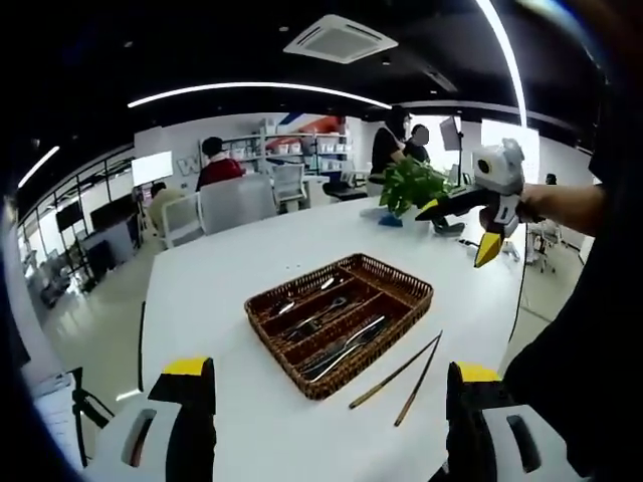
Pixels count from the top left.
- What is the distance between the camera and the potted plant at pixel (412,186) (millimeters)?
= 767
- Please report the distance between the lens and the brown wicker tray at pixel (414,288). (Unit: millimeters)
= 481
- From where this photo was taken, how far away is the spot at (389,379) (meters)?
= 0.301
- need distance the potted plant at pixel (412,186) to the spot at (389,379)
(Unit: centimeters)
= 71.2
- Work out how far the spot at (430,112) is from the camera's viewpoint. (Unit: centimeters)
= 405.3
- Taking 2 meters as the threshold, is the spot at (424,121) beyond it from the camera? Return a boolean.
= true
